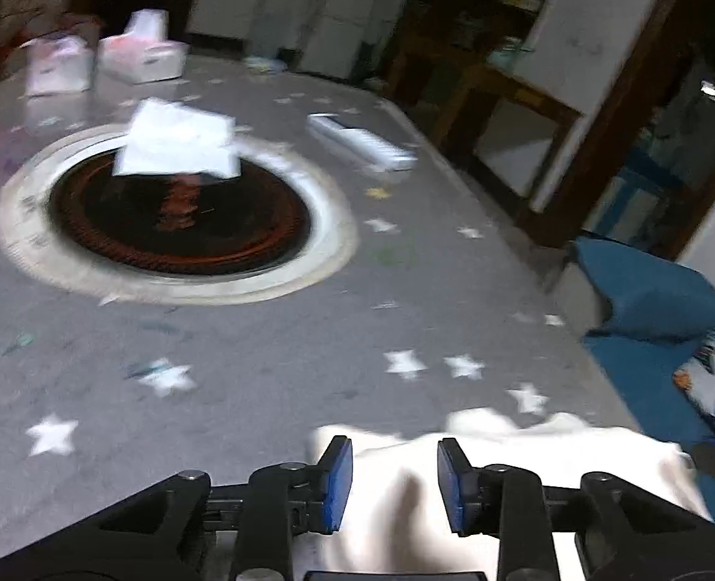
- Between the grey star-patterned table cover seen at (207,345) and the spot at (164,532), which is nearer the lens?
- the spot at (164,532)
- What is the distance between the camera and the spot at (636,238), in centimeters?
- approximately 296.2 cm
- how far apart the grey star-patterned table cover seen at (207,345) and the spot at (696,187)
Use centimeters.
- approximately 373.4 cm
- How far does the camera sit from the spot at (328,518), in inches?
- approximately 4.0 in
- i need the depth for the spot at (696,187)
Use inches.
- approximately 108.8 in
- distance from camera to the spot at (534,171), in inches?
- approximately 97.8 in
